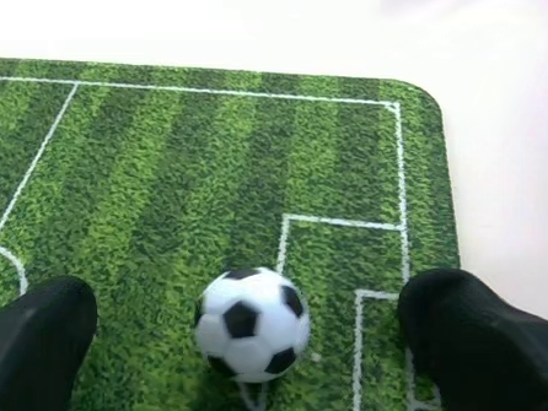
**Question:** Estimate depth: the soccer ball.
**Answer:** 8.5 centimetres

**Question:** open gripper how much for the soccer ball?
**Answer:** 2.1 centimetres

